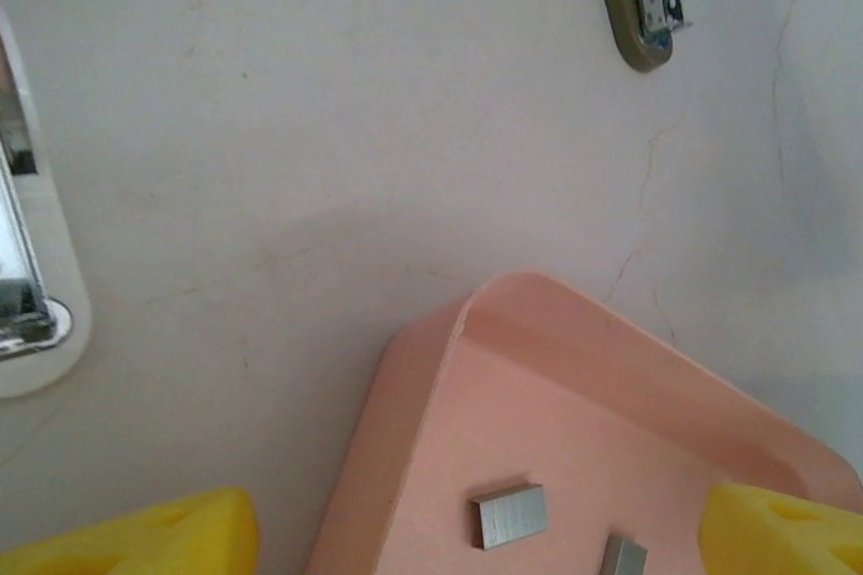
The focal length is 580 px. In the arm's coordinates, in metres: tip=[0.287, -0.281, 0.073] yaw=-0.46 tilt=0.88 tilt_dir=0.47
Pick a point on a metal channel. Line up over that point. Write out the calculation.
Metal channel: pixel (644, 12)
Going straight down, the gripper lands at: (360, 492)
Gap right in the picture: about 0.108 m
Gap up in the picture: about 0.170 m
Picture right, in the arm's axes = (cos(yaw), sin(yaw)) = (cos(-0.46), sin(-0.46)) = (0.896, -0.444)
Picture up, in the arm's axes = (-sin(yaw), cos(yaw)) = (0.444, 0.896)
Move = gap right * picture right + gap up * picture up = 0.108 * (0.896, -0.444) + 0.170 * (0.444, 0.896) = (0.172, 0.104) m
Target = tip + move = (0.287, -0.281) + (0.172, 0.104) = (0.459, -0.177) m
Distance to move = sqrt(0.172^2 + 0.104^2) = 0.201 m
Lined up to begin with (within 0.02 m)? 0.201 >= 0.02, so no
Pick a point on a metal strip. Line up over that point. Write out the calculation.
Metal strip: pixel (29, 294)
Going straight down, the gripper lands at: (360, 492)
Gap right in the picture: about -0.064 m
Gap up in the picture: about 0.037 m
Picture right, in the arm's axes = (cos(yaw), sin(yaw)) = (cos(-0.46), sin(-0.46)) = (0.896, -0.444)
Picture up, in the arm's axes = (-sin(yaw), cos(yaw)) = (0.444, 0.896)
Move = gap right * picture right + gap up * picture up = -0.064 * (0.896, -0.444) + 0.037 * (0.444, 0.896) = (-0.041, 0.062) m
Target = tip + move = (0.287, -0.281) + (-0.041, 0.062) = (0.246, -0.219) m
Distance to move = sqrt((-0.041)^2 + 0.062^2) = 0.074 m
Lined up to begin with (within 0.02 m)? 0.074 >= 0.02, so no
